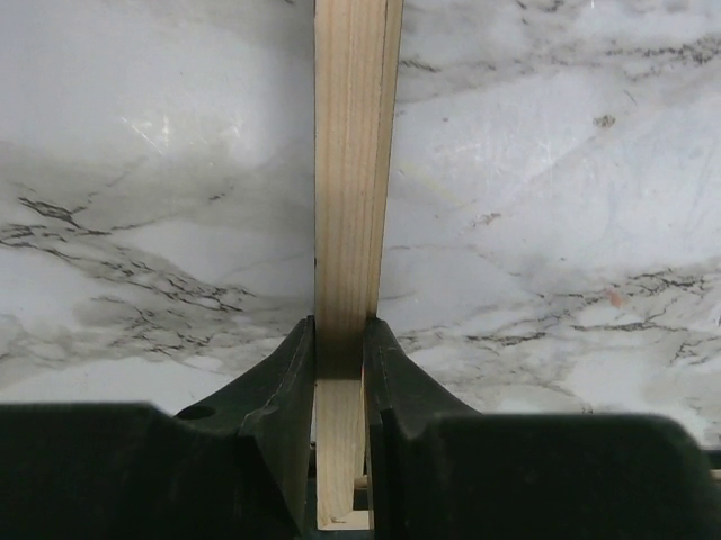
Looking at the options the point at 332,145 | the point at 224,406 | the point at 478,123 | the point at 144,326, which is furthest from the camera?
the point at 144,326

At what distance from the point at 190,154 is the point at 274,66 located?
34 millimetres

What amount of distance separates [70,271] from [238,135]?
74mm

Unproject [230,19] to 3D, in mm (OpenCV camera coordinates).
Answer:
(-32, -62, 106)

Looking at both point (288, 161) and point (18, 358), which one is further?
point (18, 358)

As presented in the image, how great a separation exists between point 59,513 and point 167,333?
0.448 feet

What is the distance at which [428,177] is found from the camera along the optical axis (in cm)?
13.1

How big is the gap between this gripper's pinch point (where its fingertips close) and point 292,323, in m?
0.02

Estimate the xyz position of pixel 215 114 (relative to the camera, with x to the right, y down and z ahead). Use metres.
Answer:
(-0.040, -0.044, 0.118)

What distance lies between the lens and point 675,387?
190 mm

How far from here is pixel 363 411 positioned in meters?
0.15

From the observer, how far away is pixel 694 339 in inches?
6.89

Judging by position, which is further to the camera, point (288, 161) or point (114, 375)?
point (114, 375)

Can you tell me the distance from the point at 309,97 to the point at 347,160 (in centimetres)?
2.5

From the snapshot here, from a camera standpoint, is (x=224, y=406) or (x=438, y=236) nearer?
(x=224, y=406)

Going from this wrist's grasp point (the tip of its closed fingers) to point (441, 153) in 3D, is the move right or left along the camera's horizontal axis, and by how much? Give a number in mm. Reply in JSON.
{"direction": "right", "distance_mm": 29}

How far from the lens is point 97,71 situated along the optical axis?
0.11 meters

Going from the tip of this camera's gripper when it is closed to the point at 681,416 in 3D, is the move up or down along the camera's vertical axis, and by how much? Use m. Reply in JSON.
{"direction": "down", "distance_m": 0.047}

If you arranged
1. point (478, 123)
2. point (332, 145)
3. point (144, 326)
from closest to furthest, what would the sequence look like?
point (332, 145)
point (478, 123)
point (144, 326)

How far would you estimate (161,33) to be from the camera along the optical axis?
0.11 metres

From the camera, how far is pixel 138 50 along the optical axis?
0.11m

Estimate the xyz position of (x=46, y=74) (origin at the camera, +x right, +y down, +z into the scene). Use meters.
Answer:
(-0.080, -0.051, 0.111)

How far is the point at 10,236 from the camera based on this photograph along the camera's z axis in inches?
5.25

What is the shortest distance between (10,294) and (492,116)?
0.16 meters

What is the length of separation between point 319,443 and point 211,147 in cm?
10.2

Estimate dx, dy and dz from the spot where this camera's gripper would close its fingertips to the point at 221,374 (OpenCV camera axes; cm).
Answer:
(-4.8, 1.9, 2.0)

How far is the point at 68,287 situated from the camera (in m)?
0.14
